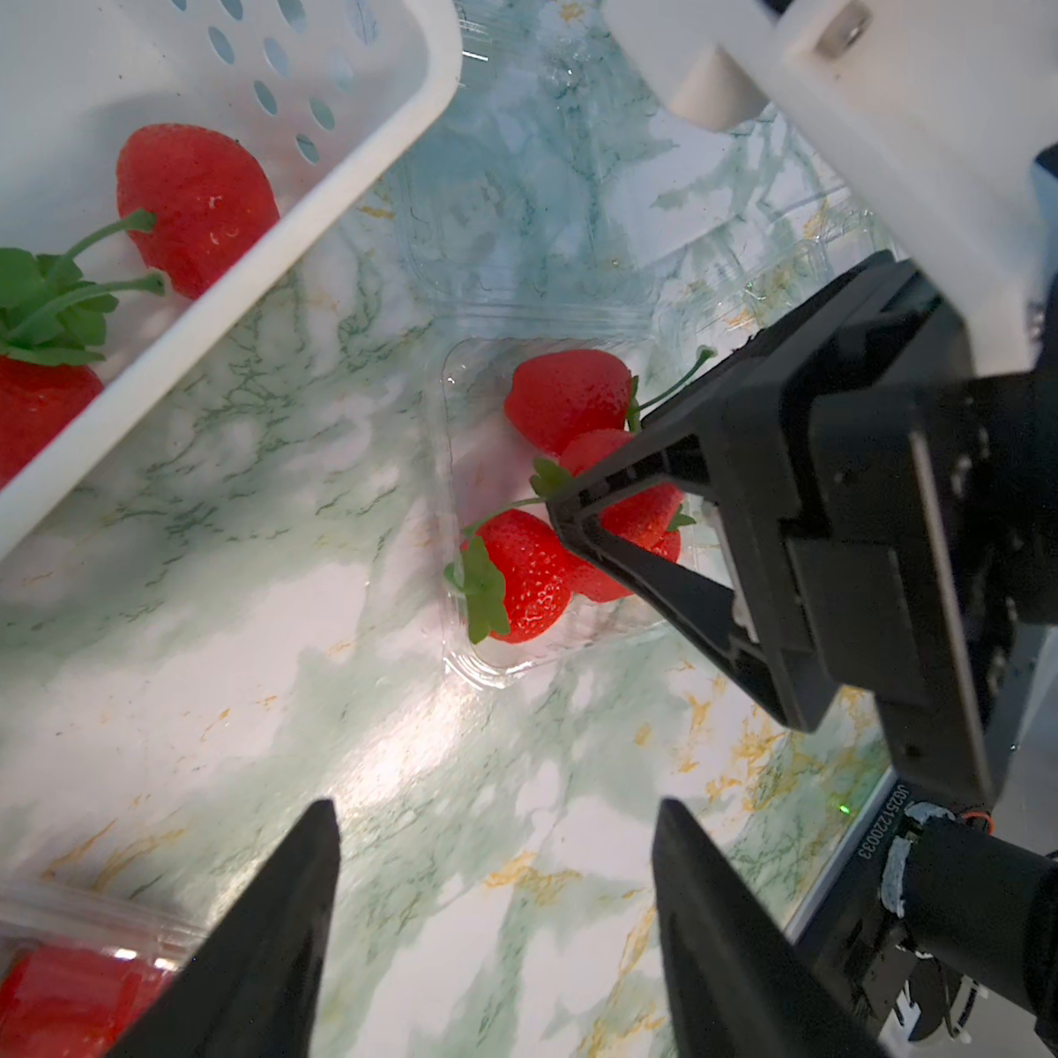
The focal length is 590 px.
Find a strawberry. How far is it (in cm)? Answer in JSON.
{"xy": [189, 174], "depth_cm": 14.5}
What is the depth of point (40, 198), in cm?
15.2
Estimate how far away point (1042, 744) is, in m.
0.415
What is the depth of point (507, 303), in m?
0.220
